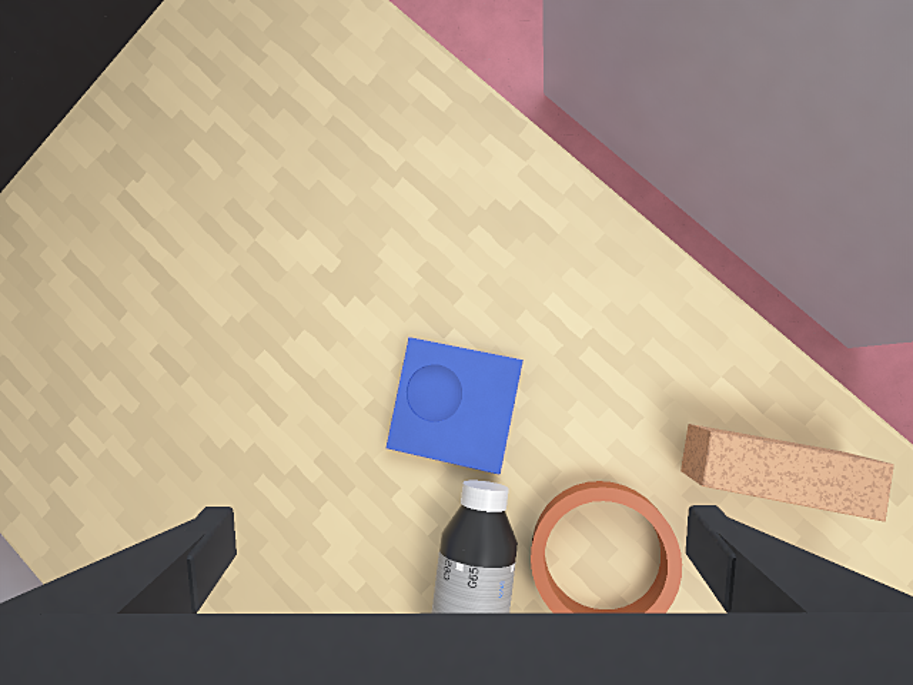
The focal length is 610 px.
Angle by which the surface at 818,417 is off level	0 degrees
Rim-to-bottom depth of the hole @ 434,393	0.004 m
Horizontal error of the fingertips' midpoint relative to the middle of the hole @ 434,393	0.063 m
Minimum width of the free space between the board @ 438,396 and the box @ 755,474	0.115 m
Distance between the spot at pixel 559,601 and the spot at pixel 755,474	0.143 m
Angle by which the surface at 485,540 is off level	32 degrees
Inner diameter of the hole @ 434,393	0.040 m
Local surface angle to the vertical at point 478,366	90 degrees
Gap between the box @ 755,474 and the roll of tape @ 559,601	0.028 m
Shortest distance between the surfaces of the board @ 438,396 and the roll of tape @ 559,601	0.038 m
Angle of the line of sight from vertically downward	9 degrees
